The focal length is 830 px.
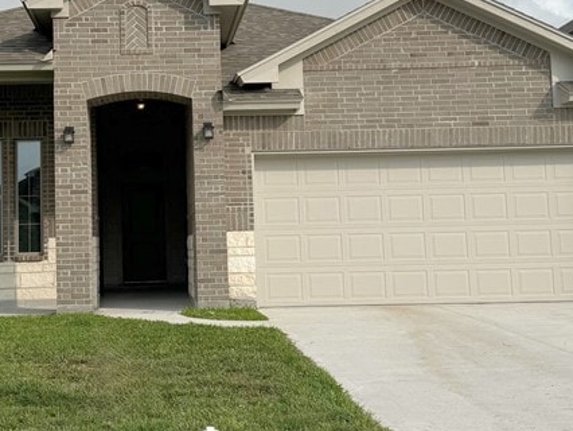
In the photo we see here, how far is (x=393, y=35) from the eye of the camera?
43.3 feet

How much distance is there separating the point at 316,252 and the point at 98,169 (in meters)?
5.65

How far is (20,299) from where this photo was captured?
536 inches

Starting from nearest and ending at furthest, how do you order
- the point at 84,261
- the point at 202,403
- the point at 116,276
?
the point at 202,403, the point at 84,261, the point at 116,276

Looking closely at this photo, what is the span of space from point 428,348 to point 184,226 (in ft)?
27.6

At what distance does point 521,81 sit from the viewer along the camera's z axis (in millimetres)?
13370

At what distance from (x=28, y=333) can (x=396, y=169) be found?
6177 mm

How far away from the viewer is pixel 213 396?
7.60 metres

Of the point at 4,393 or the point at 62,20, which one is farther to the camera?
the point at 62,20

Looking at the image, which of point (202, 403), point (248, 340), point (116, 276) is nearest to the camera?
point (202, 403)

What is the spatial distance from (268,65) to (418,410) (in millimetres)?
6547

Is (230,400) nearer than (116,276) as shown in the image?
Yes

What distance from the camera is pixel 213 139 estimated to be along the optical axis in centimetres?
1223

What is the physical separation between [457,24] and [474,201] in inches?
108

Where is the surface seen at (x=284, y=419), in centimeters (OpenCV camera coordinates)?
(-4, 164, 695)

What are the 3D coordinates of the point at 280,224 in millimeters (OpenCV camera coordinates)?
(-118, 122, 12953)

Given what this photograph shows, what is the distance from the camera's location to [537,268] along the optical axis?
13550mm

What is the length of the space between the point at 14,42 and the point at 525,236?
855cm

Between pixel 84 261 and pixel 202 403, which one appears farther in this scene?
pixel 84 261

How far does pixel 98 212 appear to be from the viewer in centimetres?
1575

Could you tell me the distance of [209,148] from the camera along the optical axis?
12239mm

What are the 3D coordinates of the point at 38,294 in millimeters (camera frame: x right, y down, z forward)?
(-4161, 1325, 13703)

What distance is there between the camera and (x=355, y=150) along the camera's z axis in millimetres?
12991
